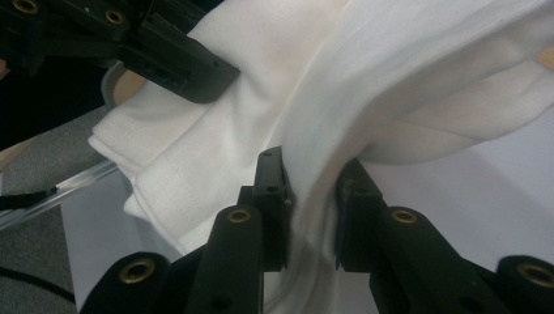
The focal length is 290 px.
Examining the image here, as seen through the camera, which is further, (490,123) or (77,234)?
(77,234)

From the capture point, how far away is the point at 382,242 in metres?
0.067

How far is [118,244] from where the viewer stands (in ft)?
0.869

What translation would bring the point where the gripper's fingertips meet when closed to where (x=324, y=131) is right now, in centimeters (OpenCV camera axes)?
(0.5, -1.4, -3.3)

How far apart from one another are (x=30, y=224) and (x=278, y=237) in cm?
131.2

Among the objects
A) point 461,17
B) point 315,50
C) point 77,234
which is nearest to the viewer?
point 461,17

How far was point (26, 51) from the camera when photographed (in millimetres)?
78

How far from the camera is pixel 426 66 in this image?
7.0 centimetres

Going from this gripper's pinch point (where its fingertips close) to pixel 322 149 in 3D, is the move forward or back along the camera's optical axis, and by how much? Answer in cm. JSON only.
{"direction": "back", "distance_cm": 3.4}

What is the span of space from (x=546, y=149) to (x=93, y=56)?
13.43 inches

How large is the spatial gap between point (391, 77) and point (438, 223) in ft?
0.672

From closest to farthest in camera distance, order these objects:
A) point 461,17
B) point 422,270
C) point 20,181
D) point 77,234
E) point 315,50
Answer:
point 422,270 → point 461,17 → point 315,50 → point 77,234 → point 20,181

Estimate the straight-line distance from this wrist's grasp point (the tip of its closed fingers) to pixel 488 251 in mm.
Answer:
197

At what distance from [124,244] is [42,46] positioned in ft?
0.754

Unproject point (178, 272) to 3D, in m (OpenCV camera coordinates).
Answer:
(-0.021, 0.025, 0.061)

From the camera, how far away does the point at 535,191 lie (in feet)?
0.769

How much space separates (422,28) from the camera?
7.6 cm

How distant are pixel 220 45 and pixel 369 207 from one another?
76mm

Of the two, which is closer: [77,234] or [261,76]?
[261,76]

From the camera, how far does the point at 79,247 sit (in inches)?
10.59

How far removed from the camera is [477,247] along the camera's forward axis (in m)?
0.219

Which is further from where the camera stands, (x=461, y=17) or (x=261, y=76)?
(x=261, y=76)

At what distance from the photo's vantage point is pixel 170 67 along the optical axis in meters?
0.108

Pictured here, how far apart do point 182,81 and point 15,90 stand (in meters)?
1.102

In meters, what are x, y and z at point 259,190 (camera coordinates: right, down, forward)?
(-0.005, 0.009, 0.077)

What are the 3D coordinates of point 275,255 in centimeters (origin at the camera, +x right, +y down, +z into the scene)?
(0.0, 2.7, 7.7)

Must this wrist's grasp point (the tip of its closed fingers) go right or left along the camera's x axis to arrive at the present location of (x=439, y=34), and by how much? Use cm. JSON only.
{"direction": "right", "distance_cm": 3.3}
